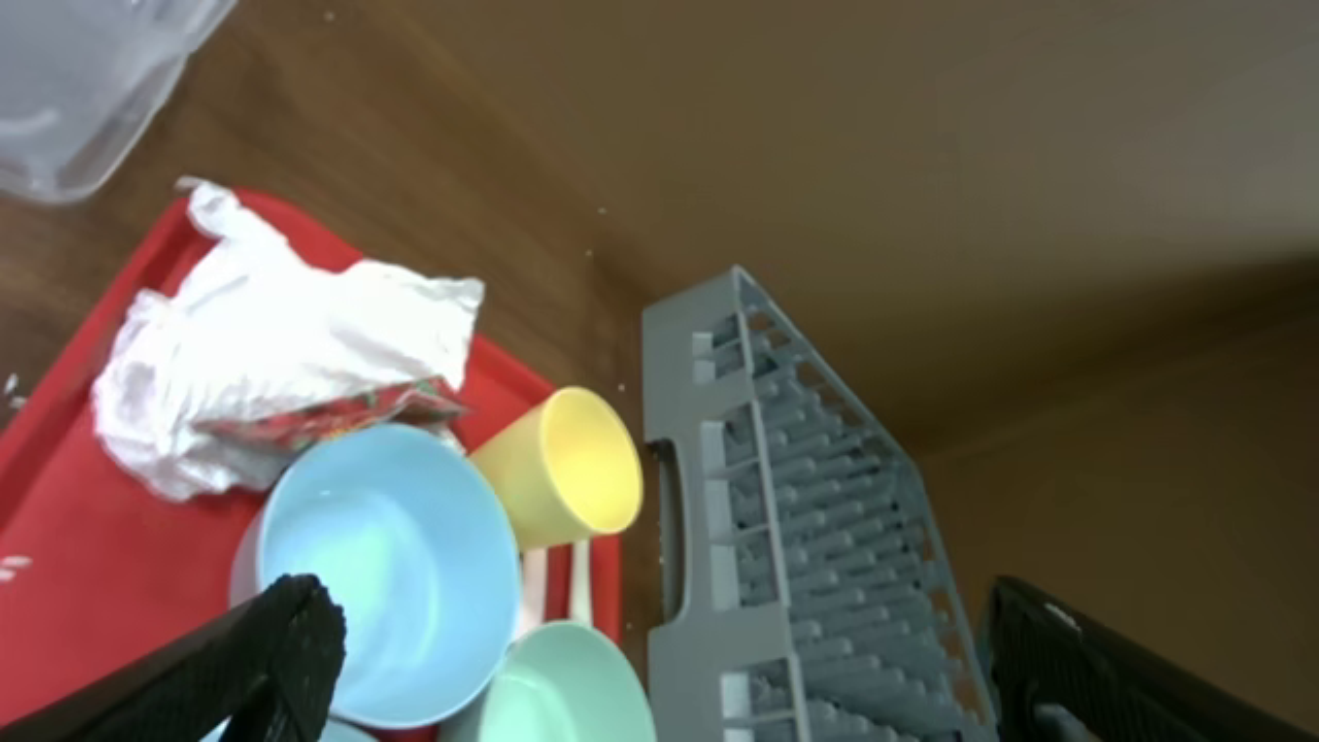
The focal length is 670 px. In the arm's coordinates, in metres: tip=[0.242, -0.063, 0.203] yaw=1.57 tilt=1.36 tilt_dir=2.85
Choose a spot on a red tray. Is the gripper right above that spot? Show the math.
Red tray: at (120, 586)
Where the gripper would land: below the image
Offset right in the image ≈ -0.014 m
Offset up in the image ≈ 0.062 m
Image right, in the arm's axes = (cos(yaw), sin(yaw)) = (cos(1.57), sin(1.57)) = (0.001, 1.000)
Image up, in the arm's axes = (-sin(yaw), cos(yaw)) = (-1.000, 0.001)
Move = offset right × image right + offset up × image up = -0.014 × (0.001, 1.000) + 0.062 × (-1.000, 0.001) = (-0.062, -0.014) m
New position = tip + move = (0.242, -0.063) + (-0.062, -0.014) = (0.180, -0.077) m
Distance to move = √((-0.062)² + (-0.014)²) = 0.064 m
Lined up (within 0.02 m)? 0.064 ≥ 0.02, so no
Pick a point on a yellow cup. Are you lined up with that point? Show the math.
Yellow cup: at (569, 431)
Where the gripper would land: below the image
Offset right in the image ≈ 0.123 m
Offset up in the image ≈ 0.183 m
Image right, in the arm's axes = (cos(yaw), sin(yaw)) = (cos(1.57), sin(1.57)) = (0.001, 1.000)
Image up, in the arm's axes = (-sin(yaw), cos(yaw)) = (-1.000, 0.001)
Move = offset right × image right + offset up × image up = 0.123 × (0.001, 1.000) + 0.183 × (-1.000, 0.001) = (-0.183, 0.123) m
New position = tip + move = (0.242, -0.063) + (-0.183, 0.123) = (0.059, 0.060) m
Distance to move = √((-0.183)² + 0.123²) = 0.220 m
Lined up (within 0.02 m)? 0.220 ≥ 0.02, so no
